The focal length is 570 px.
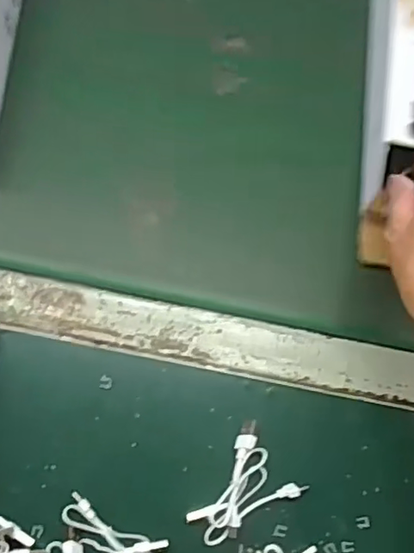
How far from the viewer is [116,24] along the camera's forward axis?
499 mm

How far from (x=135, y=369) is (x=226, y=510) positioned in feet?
0.387

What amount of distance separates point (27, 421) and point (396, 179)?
307mm

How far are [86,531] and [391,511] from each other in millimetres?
216

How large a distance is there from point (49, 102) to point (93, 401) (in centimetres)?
23.9

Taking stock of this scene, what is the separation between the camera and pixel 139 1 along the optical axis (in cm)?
50.9

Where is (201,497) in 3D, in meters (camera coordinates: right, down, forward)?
(-0.004, 0.156, 0.376)

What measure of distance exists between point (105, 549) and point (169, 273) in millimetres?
207

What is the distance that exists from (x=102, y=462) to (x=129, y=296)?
124 millimetres

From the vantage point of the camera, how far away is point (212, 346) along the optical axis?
1.372ft

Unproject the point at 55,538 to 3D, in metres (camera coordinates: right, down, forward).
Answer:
(-0.104, 0.181, 0.358)

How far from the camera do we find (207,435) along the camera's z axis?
39.3cm

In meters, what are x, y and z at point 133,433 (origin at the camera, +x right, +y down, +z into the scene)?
(-0.052, 0.113, 0.386)

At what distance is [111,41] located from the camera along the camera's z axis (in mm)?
494

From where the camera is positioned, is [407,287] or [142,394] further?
[142,394]

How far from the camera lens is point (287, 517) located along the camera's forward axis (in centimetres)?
38.0

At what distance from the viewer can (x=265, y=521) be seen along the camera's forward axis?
37.7 centimetres

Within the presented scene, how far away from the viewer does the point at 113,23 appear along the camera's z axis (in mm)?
498

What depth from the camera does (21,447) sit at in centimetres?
37.5
